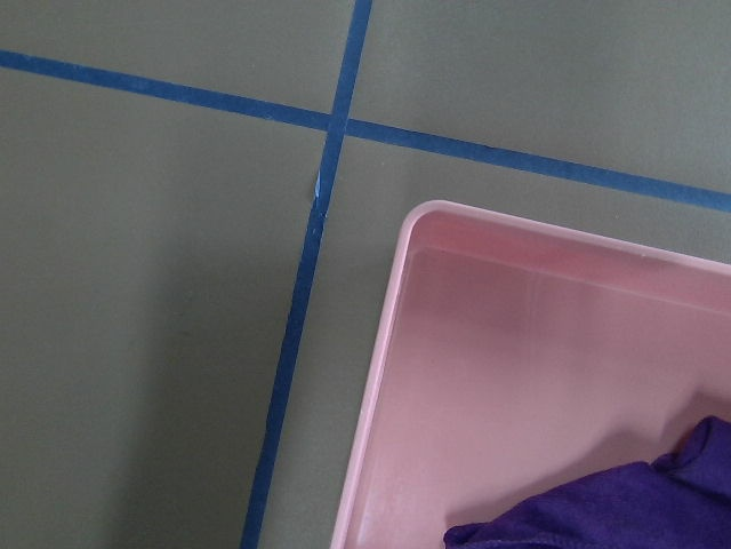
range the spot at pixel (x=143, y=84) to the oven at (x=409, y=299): not in the image
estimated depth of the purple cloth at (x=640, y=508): 27cm
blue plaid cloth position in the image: no blue plaid cloth in this image
